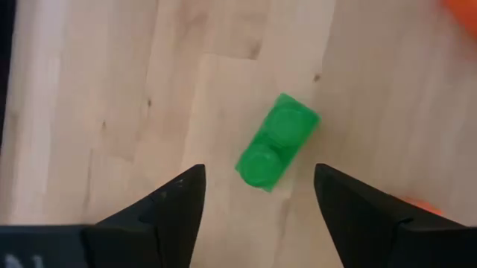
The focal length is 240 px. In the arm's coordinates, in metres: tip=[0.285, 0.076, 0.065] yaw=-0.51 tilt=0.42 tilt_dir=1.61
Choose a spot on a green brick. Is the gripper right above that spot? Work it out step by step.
Green brick: pixel (276, 140)
Spot straight below the gripper: (271, 169)
Gap right in the image ≈ 0.003 m
Gap up in the image ≈ 0.018 m
Image right, in the arm's axes = (cos(yaw), sin(yaw)) = (cos(-0.51), sin(-0.51)) = (0.873, -0.488)
Image up, in the arm's axes = (-sin(yaw), cos(yaw)) = (0.488, 0.873)
Move = gap right * image right + gap up * image up = 0.003 * (0.873, -0.488) + 0.018 * (0.488, 0.873) = (0.011, 0.014) m
New position = tip + move = (0.285, 0.076) + (0.011, 0.014) = (0.296, 0.090) m
Length of the move = sqrt(0.011^2 + 0.014^2) = 0.018 m
Lined up (within 0.02 m)? 0.018 < 0.02, so yes
